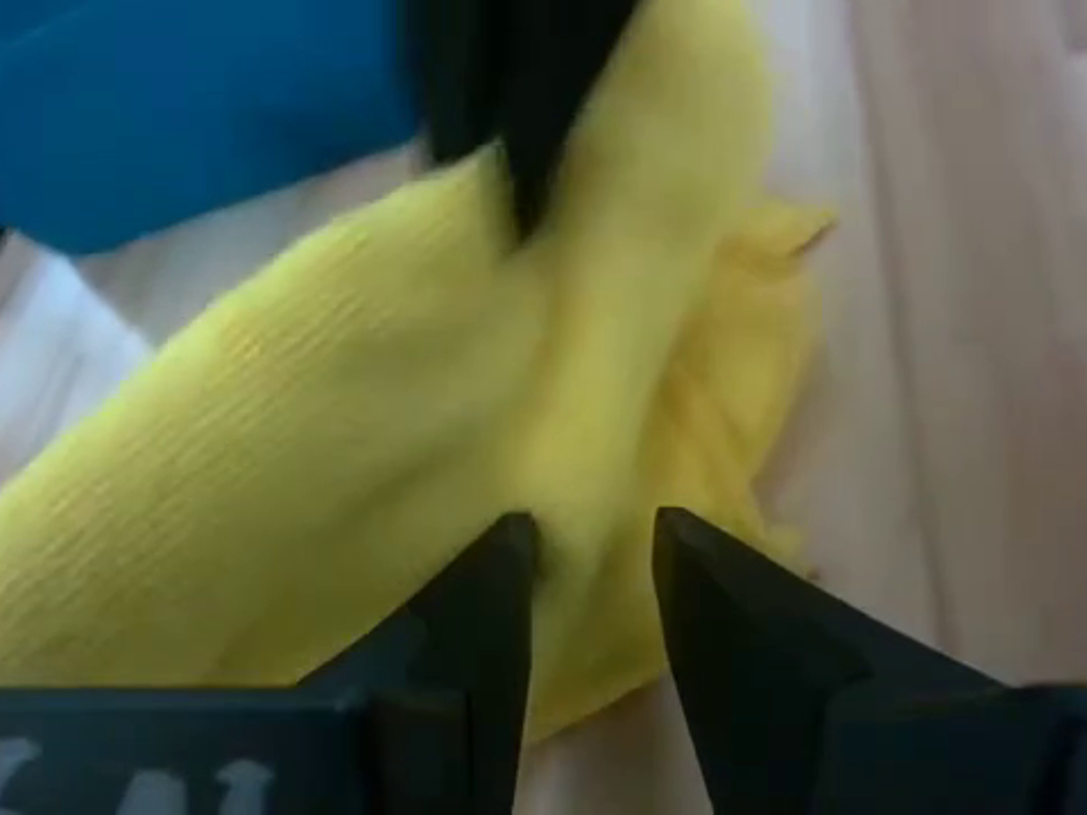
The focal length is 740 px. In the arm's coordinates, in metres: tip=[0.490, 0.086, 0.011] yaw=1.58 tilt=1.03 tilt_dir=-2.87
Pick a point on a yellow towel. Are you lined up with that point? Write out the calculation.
Yellow towel: pixel (587, 462)
Going straight down, the gripper lands at: (589, 542)
Offset right in the picture ≈ 0.004 m
Offset up in the picture ≈ 0.007 m
Picture right, in the arm's axes = (cos(yaw), sin(yaw)) = (cos(1.58), sin(1.58)) = (-0.009, 1.000)
Picture up, in the arm's axes = (-sin(yaw), cos(yaw)) = (-1.000, -0.009)
Move = offset right × picture right + offset up × picture up = 0.004 × (-0.009, 1.000) + 0.007 × (-1.000, -0.009) = (-0.007, 0.004) m
New position = tip + move = (0.490, 0.086) + (-0.007, 0.004) = (0.483, 0.090) m
Distance to move = √((-0.007)² + 0.004²) = 0.008 m
Lined up (within 0.02 m)? 0.008 < 0.02, so yes
